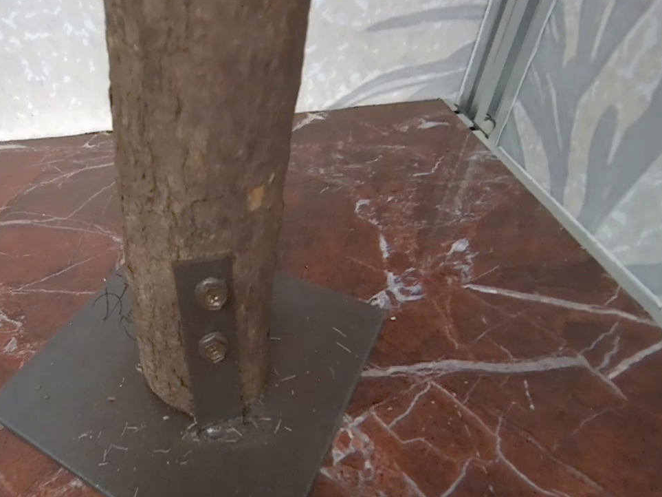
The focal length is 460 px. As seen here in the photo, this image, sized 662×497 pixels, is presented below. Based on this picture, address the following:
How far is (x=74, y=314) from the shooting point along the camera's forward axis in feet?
0.726

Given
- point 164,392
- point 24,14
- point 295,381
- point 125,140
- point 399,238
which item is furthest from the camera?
point 24,14

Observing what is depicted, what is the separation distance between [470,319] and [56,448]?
0.689 ft

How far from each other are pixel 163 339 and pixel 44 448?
0.073m

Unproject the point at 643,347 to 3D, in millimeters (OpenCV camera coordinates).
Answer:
(139, 46, 268)

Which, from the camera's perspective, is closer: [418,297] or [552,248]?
[418,297]

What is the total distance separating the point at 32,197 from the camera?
294 millimetres

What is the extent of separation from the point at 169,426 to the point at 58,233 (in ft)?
0.528

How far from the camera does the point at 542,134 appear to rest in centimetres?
46.1

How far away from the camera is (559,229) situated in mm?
331

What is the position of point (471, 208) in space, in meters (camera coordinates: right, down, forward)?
(0.082, -0.021, 0.339)

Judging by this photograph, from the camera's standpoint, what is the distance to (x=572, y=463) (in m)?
0.213

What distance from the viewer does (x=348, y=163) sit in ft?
1.199

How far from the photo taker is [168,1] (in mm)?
110

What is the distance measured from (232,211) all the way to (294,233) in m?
0.156

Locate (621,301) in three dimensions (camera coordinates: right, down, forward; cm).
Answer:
(14.0, 2.8, 29.0)

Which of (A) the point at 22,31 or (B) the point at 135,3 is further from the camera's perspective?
(A) the point at 22,31

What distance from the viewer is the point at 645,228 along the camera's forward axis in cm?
38.0

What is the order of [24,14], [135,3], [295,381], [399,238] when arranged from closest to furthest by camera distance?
[135,3] < [295,381] < [399,238] < [24,14]

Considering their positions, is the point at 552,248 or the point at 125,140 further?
the point at 552,248

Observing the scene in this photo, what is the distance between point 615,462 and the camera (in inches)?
8.53

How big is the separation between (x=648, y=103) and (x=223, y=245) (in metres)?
0.332

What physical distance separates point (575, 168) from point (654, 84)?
2.77 inches
